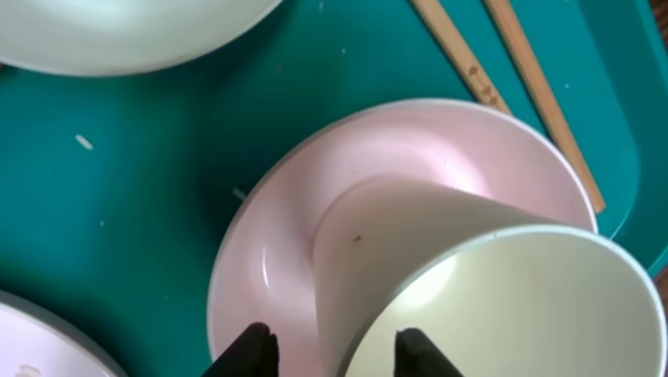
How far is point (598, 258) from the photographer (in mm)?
105

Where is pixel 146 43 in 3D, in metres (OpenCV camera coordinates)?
(-0.049, -0.038, 0.124)

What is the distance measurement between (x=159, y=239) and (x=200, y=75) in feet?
0.191

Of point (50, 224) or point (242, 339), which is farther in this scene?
point (50, 224)

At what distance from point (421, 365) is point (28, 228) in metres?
0.143

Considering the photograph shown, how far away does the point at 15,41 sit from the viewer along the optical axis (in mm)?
110

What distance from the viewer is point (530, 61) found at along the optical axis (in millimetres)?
173

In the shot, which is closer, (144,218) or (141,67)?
(141,67)

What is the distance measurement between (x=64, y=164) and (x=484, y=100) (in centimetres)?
14.6

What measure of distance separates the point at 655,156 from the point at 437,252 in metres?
0.154

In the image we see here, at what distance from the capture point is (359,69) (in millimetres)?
166

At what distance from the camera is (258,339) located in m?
0.085

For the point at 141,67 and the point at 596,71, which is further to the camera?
the point at 596,71

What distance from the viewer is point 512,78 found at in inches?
6.98

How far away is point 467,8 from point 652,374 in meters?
0.125

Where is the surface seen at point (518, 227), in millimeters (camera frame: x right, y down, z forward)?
(34, 7, 88)

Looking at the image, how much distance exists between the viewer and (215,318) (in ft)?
0.425

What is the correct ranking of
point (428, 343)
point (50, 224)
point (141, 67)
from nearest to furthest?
1. point (428, 343)
2. point (141, 67)
3. point (50, 224)

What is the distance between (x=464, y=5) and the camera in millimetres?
167

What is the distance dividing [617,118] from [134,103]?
182mm

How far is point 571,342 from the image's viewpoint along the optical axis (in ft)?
0.405

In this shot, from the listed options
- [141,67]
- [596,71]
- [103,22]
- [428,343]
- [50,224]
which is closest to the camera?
[428,343]

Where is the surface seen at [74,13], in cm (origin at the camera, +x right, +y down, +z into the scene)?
(-7.6, -5.1, 13.8)
